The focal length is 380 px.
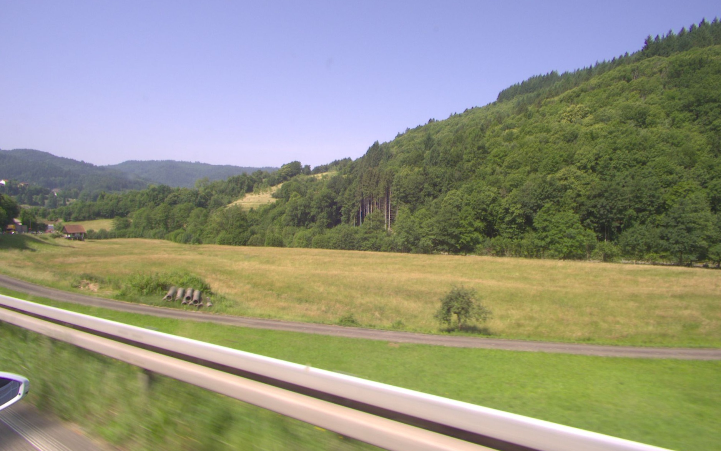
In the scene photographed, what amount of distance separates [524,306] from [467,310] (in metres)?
14.0

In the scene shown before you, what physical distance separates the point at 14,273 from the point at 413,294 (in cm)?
5022

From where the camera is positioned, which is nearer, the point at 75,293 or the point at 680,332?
the point at 680,332

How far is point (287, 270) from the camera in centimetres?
7543

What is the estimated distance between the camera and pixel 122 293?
4124 centimetres

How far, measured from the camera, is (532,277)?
7193 cm

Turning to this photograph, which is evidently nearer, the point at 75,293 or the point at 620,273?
the point at 75,293

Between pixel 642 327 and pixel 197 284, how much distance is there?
4934 cm

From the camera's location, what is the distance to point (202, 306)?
129 feet

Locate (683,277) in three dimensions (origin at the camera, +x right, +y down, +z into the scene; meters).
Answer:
(60.41, 9.29, 70.01)

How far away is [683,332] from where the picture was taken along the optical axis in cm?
3765

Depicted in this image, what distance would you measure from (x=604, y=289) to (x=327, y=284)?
4198 cm

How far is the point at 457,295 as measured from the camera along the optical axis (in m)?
35.9

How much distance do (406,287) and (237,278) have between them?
3096 centimetres

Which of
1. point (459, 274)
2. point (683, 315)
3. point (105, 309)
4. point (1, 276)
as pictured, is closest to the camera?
point (105, 309)

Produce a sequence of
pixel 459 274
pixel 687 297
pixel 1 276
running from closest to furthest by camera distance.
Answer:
pixel 1 276
pixel 687 297
pixel 459 274

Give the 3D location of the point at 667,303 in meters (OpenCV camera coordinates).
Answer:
(37.87, 9.23, 46.06)

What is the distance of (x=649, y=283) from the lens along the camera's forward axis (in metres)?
62.6

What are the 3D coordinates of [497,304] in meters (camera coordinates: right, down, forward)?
(17.43, 9.72, 47.77)

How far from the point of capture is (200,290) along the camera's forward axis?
137ft

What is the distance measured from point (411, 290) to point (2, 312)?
5195 cm

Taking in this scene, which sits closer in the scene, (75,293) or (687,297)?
(75,293)

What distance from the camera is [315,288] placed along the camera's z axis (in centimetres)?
5844
